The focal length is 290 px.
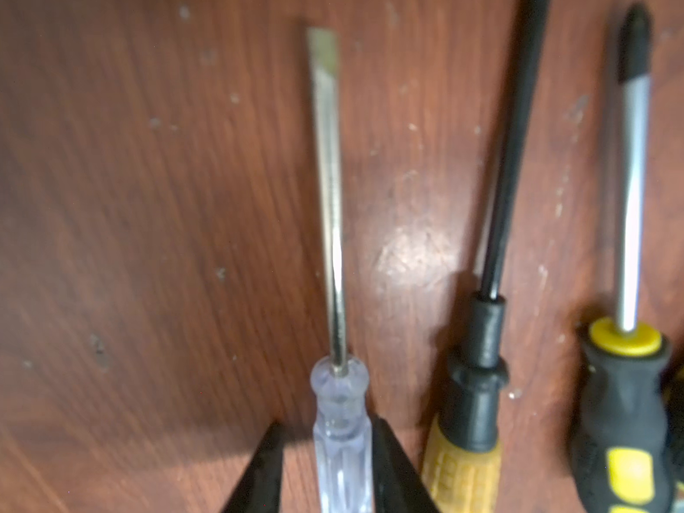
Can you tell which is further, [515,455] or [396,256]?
[515,455]

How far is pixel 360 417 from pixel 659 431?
0.290ft

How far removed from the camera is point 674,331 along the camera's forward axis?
0.099 meters

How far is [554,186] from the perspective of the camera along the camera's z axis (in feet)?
0.240

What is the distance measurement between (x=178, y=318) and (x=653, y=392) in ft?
0.432

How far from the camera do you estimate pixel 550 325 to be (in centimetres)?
9.1

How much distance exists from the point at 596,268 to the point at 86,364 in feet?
0.463

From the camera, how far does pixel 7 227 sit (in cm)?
5.9

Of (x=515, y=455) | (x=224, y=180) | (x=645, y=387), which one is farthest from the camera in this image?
(x=515, y=455)

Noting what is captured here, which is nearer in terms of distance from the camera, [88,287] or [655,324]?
[88,287]

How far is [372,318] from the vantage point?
0.265 ft

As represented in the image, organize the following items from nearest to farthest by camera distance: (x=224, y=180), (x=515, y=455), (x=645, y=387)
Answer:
1. (x=224, y=180)
2. (x=645, y=387)
3. (x=515, y=455)

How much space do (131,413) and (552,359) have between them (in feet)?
0.426

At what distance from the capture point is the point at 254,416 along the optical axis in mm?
88

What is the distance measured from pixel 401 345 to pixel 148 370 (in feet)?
0.233

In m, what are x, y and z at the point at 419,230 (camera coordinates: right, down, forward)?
(0.019, -0.006, 0.073)

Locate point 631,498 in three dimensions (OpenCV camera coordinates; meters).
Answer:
(0.091, 0.071, 0.093)

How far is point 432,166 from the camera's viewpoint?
6.7cm

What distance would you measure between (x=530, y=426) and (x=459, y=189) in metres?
0.091

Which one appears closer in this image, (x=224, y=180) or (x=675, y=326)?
(x=224, y=180)

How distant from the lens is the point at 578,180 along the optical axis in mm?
73

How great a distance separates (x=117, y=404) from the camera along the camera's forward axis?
0.262 feet

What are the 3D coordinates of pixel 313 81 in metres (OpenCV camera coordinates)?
(-0.006, -0.032, 0.058)
